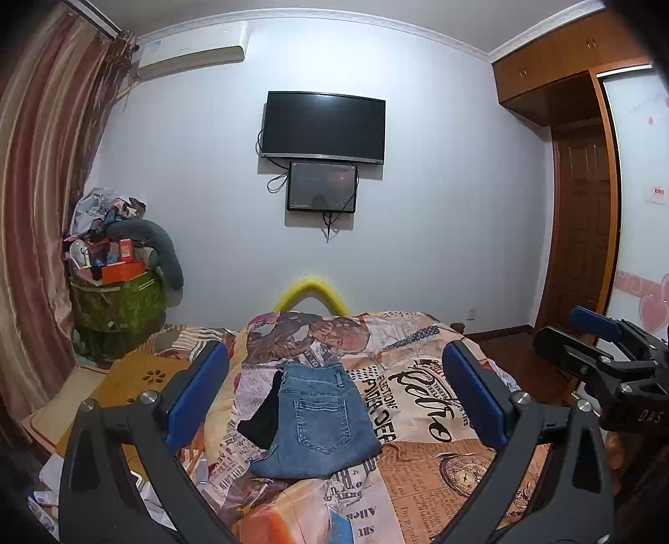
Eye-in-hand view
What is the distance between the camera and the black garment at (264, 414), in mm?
The depth is 515 millimetres.
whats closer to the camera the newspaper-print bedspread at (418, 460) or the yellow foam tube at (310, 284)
The newspaper-print bedspread.
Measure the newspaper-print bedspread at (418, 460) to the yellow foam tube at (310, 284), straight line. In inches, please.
It comes to 51.2 inches.
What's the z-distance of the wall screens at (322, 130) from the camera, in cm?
It's about 136.8 centimetres away.
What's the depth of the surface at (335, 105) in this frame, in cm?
Estimated at 134.2 centimetres.
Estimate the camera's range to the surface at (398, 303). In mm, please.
The depth is 1756 millimetres.
